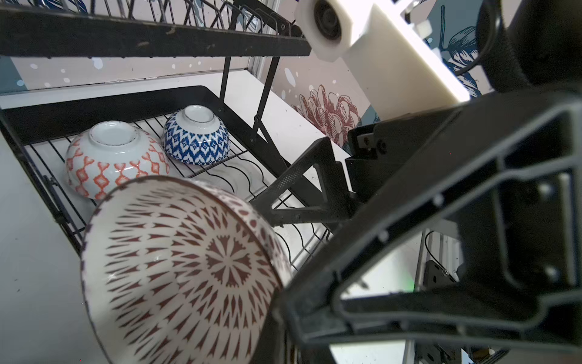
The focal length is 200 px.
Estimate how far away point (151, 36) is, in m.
0.12
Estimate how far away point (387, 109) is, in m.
0.12
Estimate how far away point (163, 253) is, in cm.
12.3
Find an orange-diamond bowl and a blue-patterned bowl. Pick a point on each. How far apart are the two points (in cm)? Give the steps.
Orange-diamond bowl: at (113, 157), depth ≈ 25.2 cm
Blue-patterned bowl: at (196, 139), depth ≈ 33.1 cm
Offset in the image plane ≈ 7.6 cm
Depth offset = 33.1 - 25.2 = 7.9 cm
Straight-line distance = sqrt(offset in the image plane^2 + depth offset^2) = sqrt(7.6^2 + 7.9^2) = 11.0 cm
